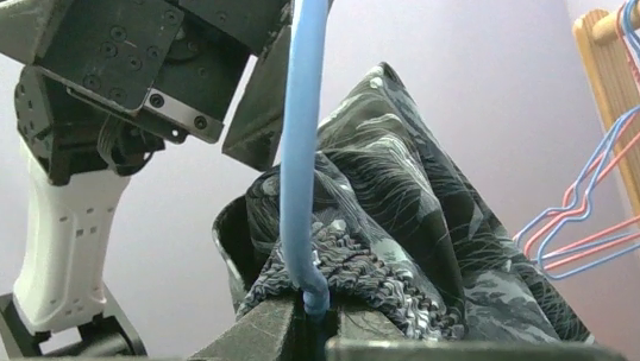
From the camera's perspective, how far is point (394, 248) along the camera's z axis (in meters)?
0.14

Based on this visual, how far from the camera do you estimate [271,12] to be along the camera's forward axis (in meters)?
0.24

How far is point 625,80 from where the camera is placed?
1.863 ft

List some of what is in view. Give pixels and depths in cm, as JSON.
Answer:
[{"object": "shorts", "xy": [416, 238], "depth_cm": 15.5}]

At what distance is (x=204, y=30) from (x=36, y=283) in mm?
292

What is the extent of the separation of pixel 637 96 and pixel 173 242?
61.5 centimetres

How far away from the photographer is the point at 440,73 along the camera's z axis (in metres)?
0.82

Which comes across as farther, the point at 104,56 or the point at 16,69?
the point at 16,69

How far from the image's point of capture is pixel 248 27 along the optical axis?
0.23m

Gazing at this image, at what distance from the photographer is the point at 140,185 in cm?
73.1

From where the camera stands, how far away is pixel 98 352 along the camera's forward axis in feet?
1.50

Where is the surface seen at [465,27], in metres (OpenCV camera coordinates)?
(0.236, -0.246, 0.835)

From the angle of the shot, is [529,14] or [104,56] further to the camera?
[529,14]

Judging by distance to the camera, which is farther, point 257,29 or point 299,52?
point 257,29

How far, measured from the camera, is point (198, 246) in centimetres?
73.7

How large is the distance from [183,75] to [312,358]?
0.17 m

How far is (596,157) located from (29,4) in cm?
50.3

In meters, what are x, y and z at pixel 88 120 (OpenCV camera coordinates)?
(-0.142, -0.036, 0.327)
